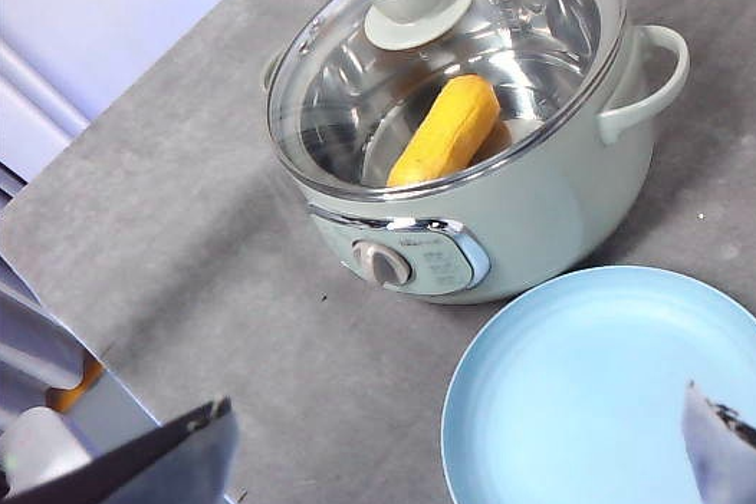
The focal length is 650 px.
**To aim the TCP right at the corn at (446,129), is that up or down in the image?**
Up

